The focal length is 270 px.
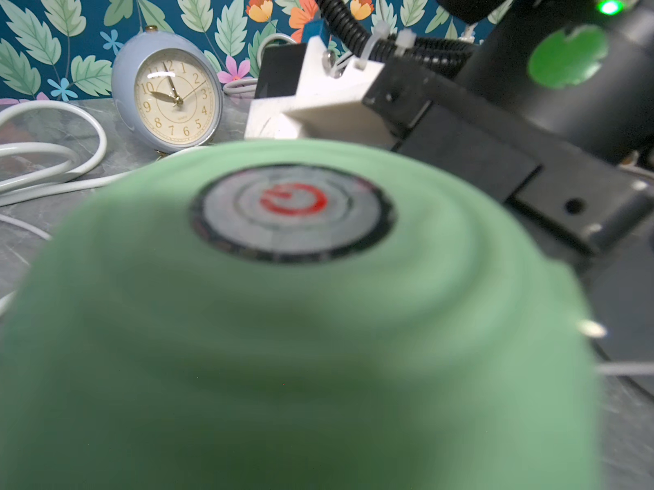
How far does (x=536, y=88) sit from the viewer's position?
0.084m

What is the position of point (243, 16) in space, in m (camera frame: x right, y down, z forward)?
(-0.123, -0.311, 0.388)

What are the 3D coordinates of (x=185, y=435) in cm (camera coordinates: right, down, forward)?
(-2.6, 3.3, 4.7)

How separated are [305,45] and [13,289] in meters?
0.218

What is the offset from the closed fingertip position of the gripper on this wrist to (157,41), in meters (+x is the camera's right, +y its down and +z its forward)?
(-0.122, -0.203, 0.109)

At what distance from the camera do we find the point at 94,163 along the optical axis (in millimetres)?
242

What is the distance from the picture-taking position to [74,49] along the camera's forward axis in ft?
1.113

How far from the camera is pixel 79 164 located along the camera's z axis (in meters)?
0.242

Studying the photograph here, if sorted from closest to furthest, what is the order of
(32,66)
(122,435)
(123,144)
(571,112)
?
(122,435)
(571,112)
(123,144)
(32,66)

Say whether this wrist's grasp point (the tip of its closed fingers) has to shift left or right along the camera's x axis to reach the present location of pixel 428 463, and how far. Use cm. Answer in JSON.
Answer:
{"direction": "right", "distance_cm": 2.9}

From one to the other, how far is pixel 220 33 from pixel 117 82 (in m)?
0.260

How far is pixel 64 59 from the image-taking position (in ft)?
1.118

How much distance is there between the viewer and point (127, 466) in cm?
4.1

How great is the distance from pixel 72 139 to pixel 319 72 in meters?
0.324

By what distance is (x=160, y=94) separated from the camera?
21.5cm

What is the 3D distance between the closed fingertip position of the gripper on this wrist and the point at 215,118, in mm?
243

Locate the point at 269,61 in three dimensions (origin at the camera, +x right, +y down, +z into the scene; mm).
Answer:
(-29, -86, 136)

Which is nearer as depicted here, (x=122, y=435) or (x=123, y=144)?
(x=122, y=435)

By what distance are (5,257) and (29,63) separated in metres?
0.351

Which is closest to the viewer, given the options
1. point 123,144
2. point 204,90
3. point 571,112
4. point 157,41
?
point 571,112

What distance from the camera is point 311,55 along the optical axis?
0.127 meters

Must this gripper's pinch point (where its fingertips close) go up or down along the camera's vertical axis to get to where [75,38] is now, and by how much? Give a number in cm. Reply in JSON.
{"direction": "up", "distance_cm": 31.6}

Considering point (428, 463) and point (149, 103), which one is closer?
point (428, 463)

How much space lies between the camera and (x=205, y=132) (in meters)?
0.249

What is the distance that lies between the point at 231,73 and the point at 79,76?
21.8 cm

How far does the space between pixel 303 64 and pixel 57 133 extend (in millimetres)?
350

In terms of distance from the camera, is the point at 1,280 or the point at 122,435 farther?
the point at 1,280
